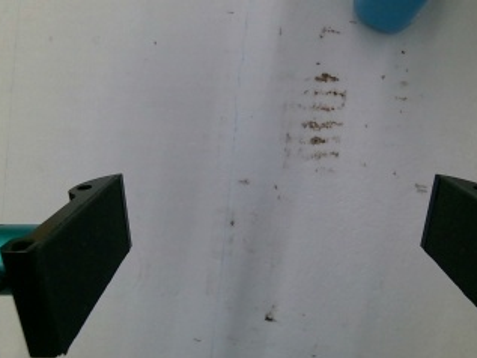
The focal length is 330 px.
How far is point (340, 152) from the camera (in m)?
0.232
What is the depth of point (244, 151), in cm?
23.8
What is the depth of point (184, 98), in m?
0.241
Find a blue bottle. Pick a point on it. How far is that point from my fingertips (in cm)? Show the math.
Where the fingertips would meet: pixel (276, 198), depth ≈ 11.2 cm
Blue bottle: pixel (387, 15), depth ≈ 20.3 cm
Forward = object depth - fingertip depth = 20.3 - 11.2 = 9.1 cm
Right of the fingertips ≈ 7.9 cm
Down from the fingertips ≈ -11.0 cm
Total distance = sqrt(forward^2 + right^2 + down^2) = sqrt(9.1^2 + 7.9^2 + (-11.0)^2) = 16.3 cm
